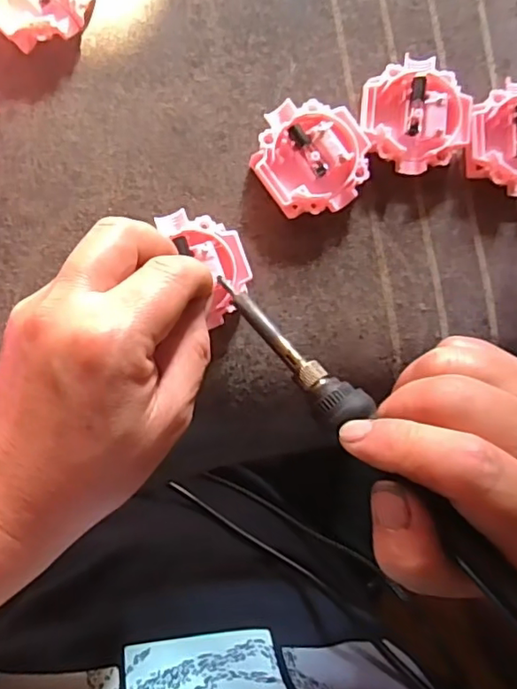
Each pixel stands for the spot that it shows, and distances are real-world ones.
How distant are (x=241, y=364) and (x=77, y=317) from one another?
10.3 centimetres

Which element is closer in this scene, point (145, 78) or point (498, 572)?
point (498, 572)

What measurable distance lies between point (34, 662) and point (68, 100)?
0.280 metres

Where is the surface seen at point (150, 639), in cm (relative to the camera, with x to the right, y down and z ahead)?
(-6.0, 15.7, 30.5)

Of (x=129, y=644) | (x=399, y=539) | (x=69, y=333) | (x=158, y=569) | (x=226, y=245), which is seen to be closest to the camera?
(x=69, y=333)

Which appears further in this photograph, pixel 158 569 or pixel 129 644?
pixel 158 569

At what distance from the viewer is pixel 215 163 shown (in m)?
0.275

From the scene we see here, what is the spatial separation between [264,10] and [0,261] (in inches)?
7.14

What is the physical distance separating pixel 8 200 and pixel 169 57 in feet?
0.349

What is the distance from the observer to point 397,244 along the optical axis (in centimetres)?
29.0

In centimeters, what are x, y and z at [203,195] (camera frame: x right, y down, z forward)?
(-2.8, -7.4, 27.4)

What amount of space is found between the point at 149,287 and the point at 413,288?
0.471ft

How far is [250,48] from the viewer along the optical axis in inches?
11.02

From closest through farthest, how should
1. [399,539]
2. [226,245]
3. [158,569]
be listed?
[399,539] < [226,245] < [158,569]

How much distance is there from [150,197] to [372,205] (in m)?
0.109

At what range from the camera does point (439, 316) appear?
29.2cm

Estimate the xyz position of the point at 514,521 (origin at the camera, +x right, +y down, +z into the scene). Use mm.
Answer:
(79, 55, 196)

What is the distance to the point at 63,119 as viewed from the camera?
0.857 ft

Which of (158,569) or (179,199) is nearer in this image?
(179,199)

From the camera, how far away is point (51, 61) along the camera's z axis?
26.0 centimetres

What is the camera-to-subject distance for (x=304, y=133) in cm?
26.8

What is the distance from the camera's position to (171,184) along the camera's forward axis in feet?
0.890

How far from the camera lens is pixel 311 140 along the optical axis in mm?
269
